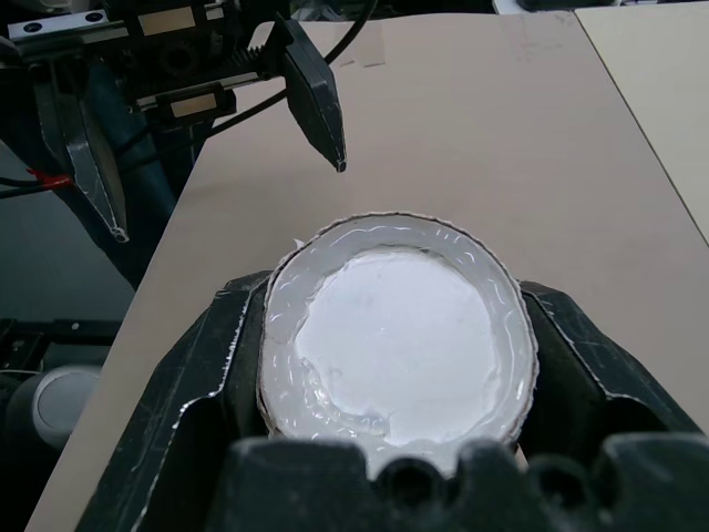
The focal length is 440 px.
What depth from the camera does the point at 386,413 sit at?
0.230 ft

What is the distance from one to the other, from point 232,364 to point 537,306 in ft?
0.174

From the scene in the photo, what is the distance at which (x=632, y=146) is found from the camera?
1.187ft

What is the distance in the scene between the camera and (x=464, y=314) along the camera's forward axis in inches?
3.05

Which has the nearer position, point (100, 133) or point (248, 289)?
point (248, 289)

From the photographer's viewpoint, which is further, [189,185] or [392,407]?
[189,185]

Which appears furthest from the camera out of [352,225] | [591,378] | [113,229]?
[113,229]

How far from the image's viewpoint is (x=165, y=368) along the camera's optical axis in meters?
0.065

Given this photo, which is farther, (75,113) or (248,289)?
(75,113)

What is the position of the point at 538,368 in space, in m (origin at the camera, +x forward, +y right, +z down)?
(0.073, 0.032, 0.017)

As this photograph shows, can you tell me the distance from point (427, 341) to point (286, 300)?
2.6 centimetres

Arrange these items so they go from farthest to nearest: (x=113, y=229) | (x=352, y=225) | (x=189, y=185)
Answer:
1. (x=189, y=185)
2. (x=113, y=229)
3. (x=352, y=225)

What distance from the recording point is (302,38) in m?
0.166

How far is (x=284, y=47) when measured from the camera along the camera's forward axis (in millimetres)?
170

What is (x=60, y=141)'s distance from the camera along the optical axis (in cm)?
13.4

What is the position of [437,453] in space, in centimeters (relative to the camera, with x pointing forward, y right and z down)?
(6.6, 1.3, 2.8)

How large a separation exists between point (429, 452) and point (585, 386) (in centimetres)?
2.5

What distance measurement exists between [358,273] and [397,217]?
0.014 meters

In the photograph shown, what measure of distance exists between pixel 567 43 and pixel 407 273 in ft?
1.710

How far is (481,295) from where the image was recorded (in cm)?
7.9

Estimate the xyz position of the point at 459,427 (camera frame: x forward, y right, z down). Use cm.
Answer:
(6.8, 1.7, 2.5)

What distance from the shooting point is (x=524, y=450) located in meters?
0.076
